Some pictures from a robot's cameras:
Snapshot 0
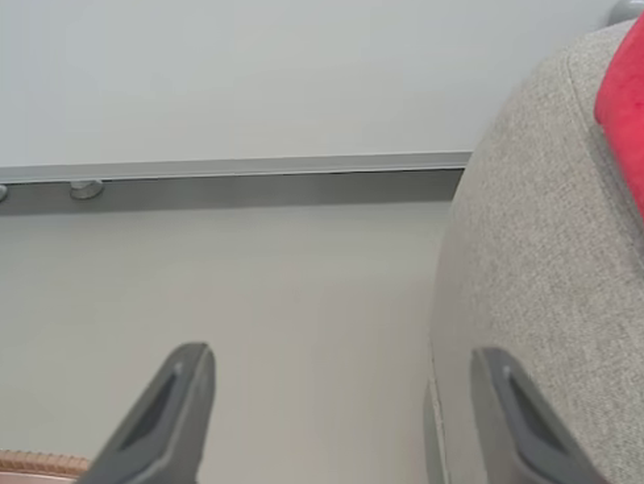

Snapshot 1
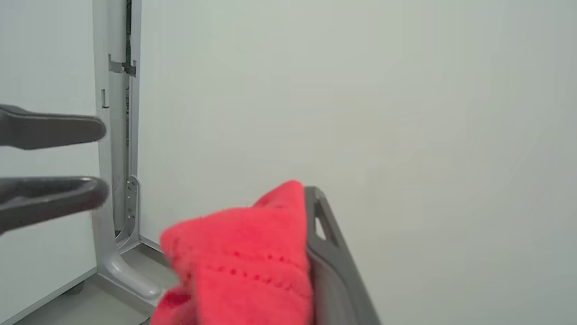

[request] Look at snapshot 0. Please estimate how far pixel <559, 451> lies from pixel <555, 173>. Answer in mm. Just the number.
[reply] 214
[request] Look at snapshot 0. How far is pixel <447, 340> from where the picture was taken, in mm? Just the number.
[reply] 366
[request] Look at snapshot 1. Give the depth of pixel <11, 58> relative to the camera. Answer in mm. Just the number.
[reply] 457
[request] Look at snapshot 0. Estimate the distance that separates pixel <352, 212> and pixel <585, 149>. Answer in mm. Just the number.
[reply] 468
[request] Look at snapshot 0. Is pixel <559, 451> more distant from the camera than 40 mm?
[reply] yes
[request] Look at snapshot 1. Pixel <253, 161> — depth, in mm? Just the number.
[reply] 655
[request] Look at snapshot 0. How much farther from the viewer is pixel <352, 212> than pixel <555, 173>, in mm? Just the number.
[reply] 456
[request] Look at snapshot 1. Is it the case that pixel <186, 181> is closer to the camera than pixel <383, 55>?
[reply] no
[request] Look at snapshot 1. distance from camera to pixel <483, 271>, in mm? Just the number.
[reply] 538
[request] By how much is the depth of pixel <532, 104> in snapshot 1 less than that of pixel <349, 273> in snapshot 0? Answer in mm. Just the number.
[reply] 214
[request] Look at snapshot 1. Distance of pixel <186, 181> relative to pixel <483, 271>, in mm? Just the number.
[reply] 592
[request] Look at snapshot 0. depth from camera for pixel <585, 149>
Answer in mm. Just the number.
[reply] 271
